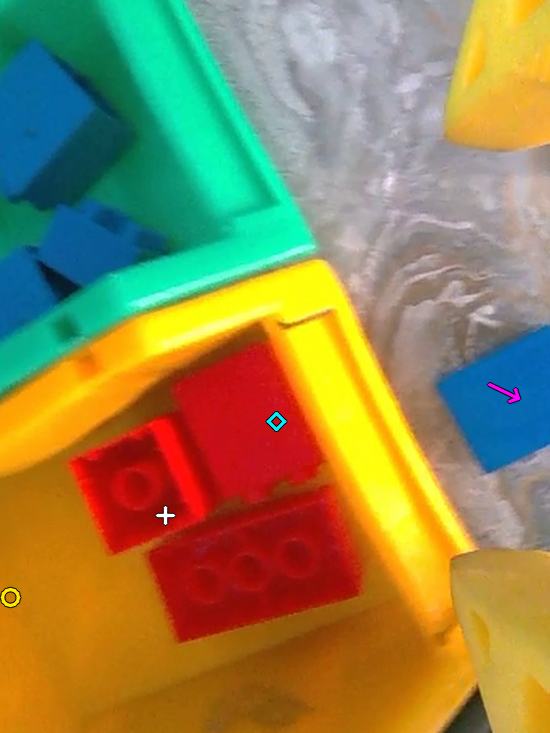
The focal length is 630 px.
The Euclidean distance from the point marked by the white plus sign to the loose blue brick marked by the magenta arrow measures 0.111 metres.
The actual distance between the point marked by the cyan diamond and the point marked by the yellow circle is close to 0.135 metres.
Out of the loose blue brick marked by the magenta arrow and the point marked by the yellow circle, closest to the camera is the loose blue brick marked by the magenta arrow.
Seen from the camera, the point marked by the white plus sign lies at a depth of 0.189 metres.
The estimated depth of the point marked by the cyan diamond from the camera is 0.183 metres.
